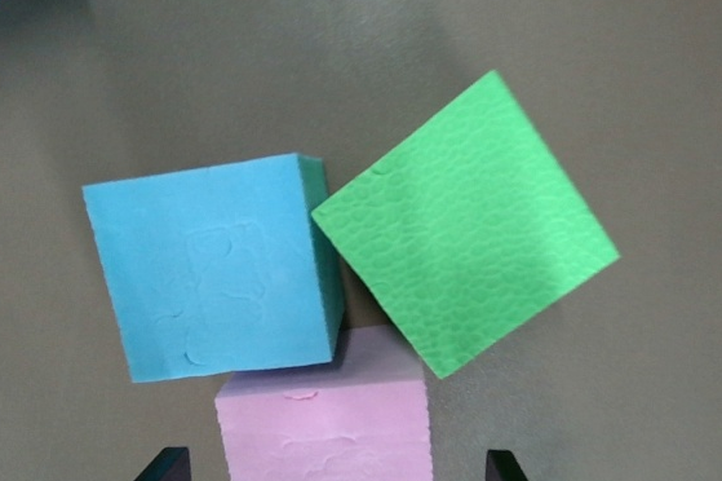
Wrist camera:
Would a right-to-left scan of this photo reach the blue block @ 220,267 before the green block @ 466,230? No
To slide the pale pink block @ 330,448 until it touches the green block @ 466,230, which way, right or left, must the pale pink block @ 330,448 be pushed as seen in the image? Right
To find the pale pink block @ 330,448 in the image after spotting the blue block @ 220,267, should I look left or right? Right
